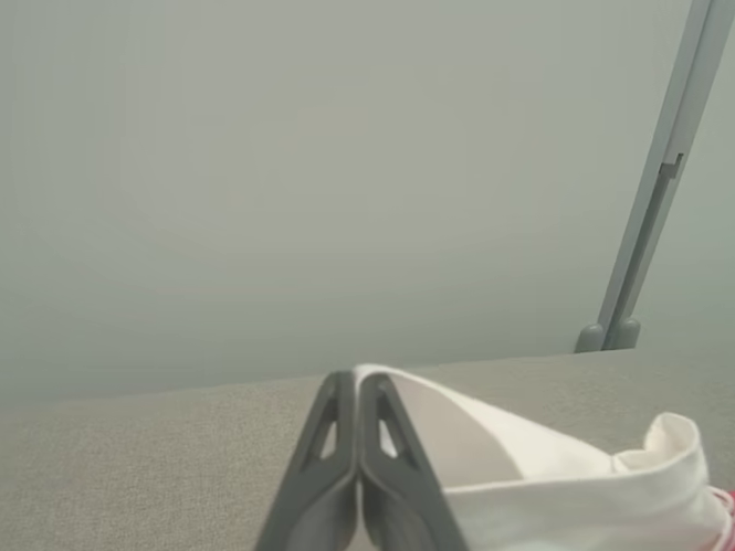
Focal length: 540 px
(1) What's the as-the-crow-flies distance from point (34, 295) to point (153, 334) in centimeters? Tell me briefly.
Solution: Around 13.6cm, point to point.
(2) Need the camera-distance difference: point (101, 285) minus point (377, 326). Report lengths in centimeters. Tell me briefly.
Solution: Approximately -11.2cm.
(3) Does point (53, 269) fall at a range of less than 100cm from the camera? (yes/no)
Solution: Yes.
